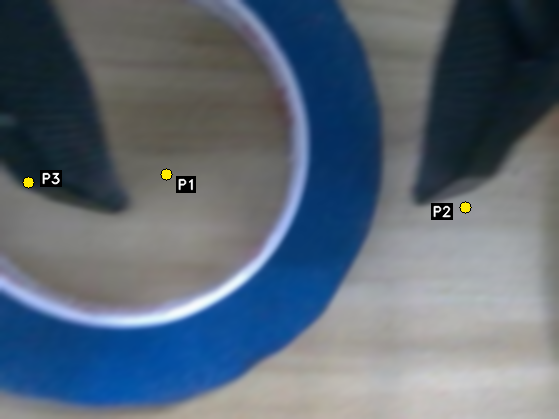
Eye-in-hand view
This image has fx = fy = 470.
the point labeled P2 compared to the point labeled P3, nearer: The point labeled P3.
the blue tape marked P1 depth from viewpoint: 5 in.
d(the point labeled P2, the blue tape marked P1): 3 in.
